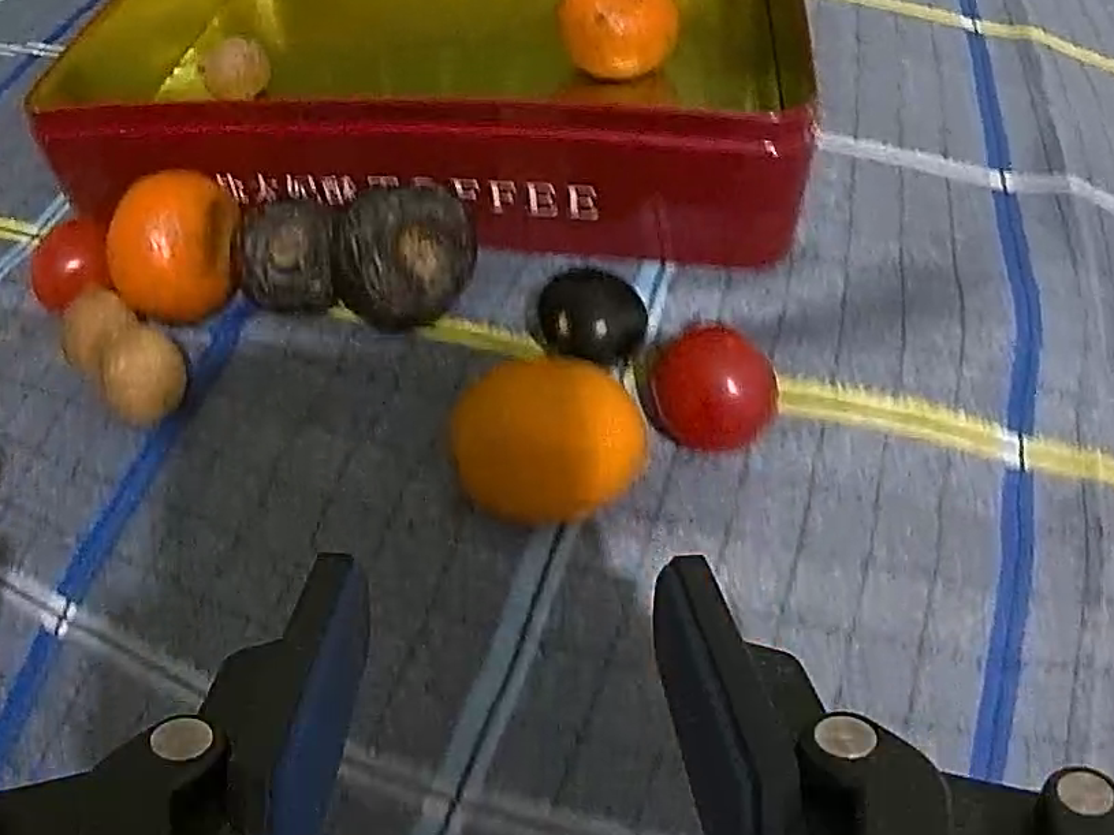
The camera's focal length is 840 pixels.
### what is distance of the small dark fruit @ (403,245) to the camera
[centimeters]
Roughly 20.4 cm.

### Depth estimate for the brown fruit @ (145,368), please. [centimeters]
Looks like 19.5 cm.

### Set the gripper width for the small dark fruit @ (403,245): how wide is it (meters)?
Around 0.036 m across.

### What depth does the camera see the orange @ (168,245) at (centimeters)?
20.4 cm or so.

